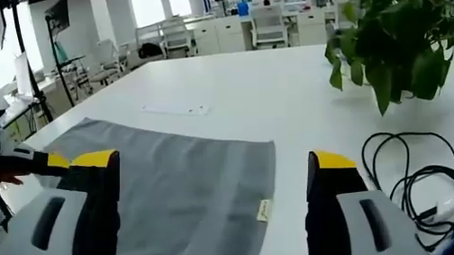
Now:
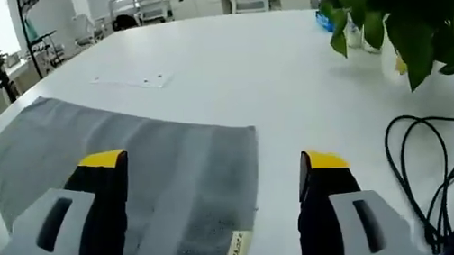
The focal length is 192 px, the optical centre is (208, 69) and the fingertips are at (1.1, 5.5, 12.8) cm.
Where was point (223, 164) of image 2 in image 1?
[253, 167]
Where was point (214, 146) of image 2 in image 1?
[247, 155]
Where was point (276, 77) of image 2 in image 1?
[289, 107]
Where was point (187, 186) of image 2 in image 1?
[231, 179]
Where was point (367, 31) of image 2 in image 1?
[353, 73]
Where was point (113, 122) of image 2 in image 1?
[171, 140]
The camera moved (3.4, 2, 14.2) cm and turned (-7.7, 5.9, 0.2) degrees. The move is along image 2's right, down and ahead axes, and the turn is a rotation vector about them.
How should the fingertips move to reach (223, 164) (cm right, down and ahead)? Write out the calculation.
Same point in image 1: (253, 167)
Lens distortion: too large to triangulate
Depth ≈ 20.9 cm
Right of the camera ≈ 1.9 cm
Down from the camera ≈ 11.3 cm
Offset = (right, down, depth) − fingertips = (1.9, 11.3, 20.9) − (1.1, 5.5, 12.8) = (0.8, 5.8, 8.1) cm
Would the fingertips close on that exact spot? no
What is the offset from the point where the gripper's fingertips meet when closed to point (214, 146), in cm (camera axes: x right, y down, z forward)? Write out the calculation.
Same point in image 1: (247, 155)
Lens distortion: too large to triangulate
Depth ≈ 23.7 cm
Right of the camera ≈ 0.9 cm
Down from the camera ≈ 10.1 cm
Offset = (right, down, depth) − fingertips = (0.9, 10.1, 23.7) − (1.1, 5.5, 12.8) = (-0.2, 4.6, 10.9) cm
Would the fingertips close on that exact spot? no
